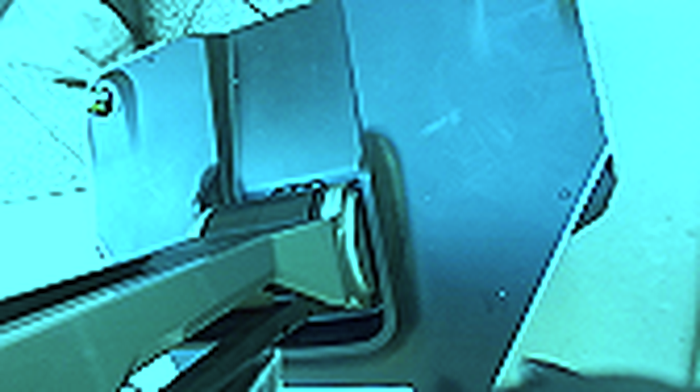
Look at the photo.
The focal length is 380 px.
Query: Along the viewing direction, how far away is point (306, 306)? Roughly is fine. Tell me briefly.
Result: Point (306, 306) is at a depth of 29 cm.
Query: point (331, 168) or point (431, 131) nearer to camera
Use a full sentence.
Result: From the camera's viewpoint, the closer of point (331, 168) and point (431, 131) is point (431, 131).
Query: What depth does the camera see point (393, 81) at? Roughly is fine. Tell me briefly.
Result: Point (393, 81) lies at roughly 42 cm from the camera.
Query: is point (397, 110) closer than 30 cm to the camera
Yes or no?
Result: no
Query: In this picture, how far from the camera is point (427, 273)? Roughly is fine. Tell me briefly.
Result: Judging by eye, point (427, 273) is 38 cm from the camera.
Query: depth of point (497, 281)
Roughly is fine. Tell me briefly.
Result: Point (497, 281) sits 36 cm from the camera.
